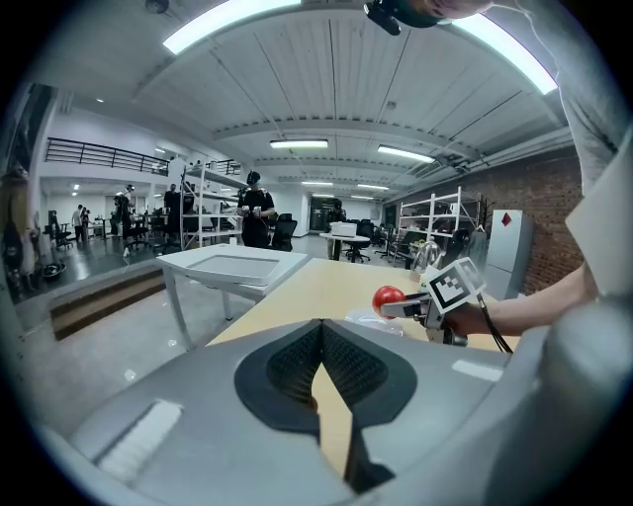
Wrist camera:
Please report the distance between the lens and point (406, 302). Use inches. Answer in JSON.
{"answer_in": 10.2}
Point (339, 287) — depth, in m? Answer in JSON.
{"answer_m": 0.591}
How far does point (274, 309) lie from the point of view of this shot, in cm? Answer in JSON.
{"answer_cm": 40.1}
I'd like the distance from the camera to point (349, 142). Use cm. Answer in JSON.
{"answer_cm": 291.6}
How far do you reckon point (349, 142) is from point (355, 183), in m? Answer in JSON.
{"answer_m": 2.065}
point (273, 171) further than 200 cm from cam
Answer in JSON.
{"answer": true}
